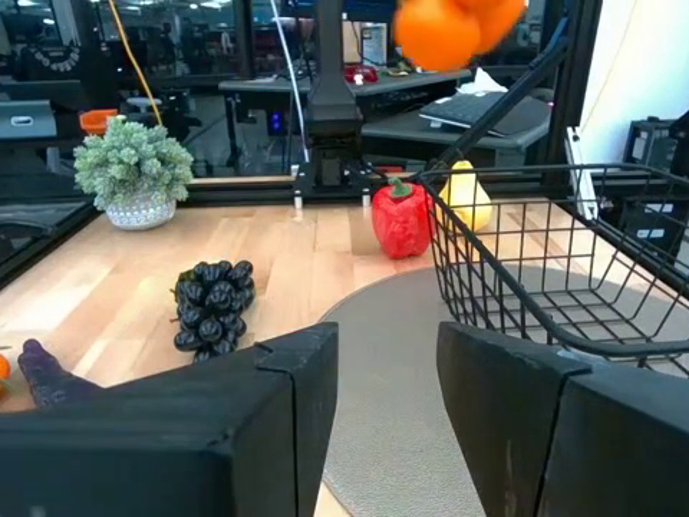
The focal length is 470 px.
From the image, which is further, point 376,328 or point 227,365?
point 376,328

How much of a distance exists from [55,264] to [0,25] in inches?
91.79

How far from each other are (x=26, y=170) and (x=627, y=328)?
2.137 meters

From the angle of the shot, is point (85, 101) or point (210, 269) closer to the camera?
point (210, 269)

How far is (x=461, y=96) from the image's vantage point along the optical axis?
0.987 m

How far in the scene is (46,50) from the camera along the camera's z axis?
6.441ft

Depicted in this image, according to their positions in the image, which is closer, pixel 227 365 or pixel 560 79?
pixel 227 365

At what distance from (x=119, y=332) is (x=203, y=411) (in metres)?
0.423

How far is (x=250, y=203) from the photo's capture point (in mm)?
748

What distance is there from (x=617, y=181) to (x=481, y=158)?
0.231 metres

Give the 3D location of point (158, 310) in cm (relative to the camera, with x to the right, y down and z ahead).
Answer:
(-18.2, 5.1, 45.4)

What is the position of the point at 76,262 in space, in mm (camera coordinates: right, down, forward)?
(-321, 4, 557)

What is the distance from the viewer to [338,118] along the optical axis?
684 millimetres

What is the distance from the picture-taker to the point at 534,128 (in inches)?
31.73

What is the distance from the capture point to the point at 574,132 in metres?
0.734

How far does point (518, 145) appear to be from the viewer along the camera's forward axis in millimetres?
795

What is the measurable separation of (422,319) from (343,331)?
76 mm

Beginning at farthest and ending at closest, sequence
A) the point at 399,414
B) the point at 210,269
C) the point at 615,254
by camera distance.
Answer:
1. the point at 615,254
2. the point at 210,269
3. the point at 399,414

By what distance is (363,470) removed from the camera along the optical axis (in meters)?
0.278

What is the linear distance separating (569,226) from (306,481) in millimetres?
665

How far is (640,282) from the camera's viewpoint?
0.491 meters

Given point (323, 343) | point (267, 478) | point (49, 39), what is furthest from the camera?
point (49, 39)

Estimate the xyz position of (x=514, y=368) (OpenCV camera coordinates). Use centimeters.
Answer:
(2.7, 1.8, 7.4)
